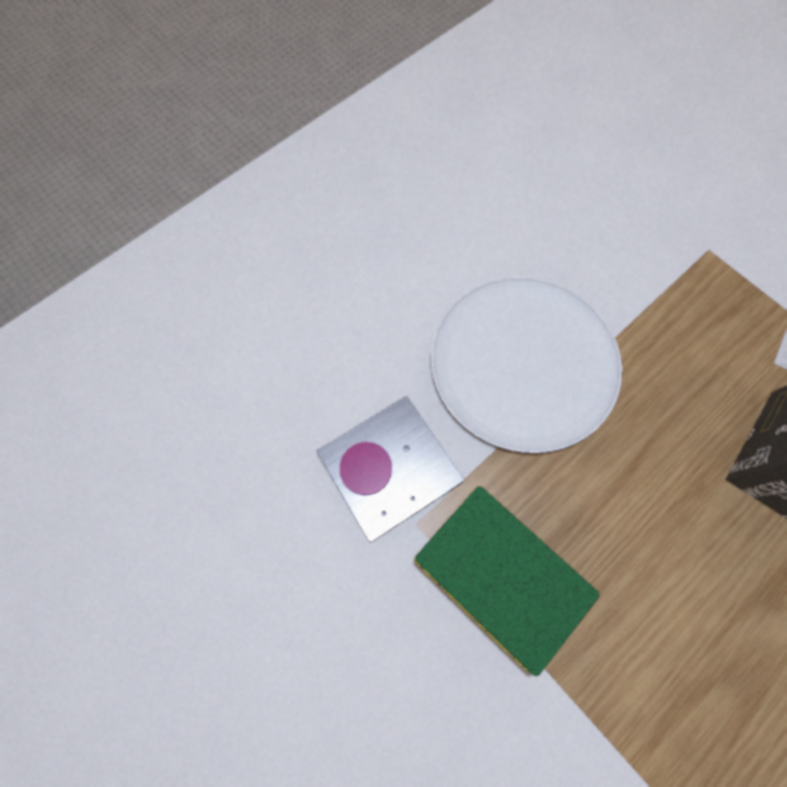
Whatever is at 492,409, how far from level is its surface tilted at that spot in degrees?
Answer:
0
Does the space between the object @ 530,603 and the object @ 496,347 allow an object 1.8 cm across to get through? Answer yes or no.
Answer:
Yes
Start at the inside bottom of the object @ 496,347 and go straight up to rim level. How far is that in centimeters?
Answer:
0.9
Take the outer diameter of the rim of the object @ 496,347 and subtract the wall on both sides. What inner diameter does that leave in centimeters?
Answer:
15.0
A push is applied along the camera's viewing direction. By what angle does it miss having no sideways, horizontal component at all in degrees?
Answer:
19
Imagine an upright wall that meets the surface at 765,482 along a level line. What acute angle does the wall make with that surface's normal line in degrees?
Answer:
90
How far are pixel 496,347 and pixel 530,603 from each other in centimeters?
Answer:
19.9
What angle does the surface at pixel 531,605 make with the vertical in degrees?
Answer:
90
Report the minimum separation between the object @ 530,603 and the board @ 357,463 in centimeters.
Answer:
1.0
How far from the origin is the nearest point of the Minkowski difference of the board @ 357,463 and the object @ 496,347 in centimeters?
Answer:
2.1
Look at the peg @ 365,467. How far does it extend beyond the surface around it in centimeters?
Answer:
0.8
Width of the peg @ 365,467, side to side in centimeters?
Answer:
4.0
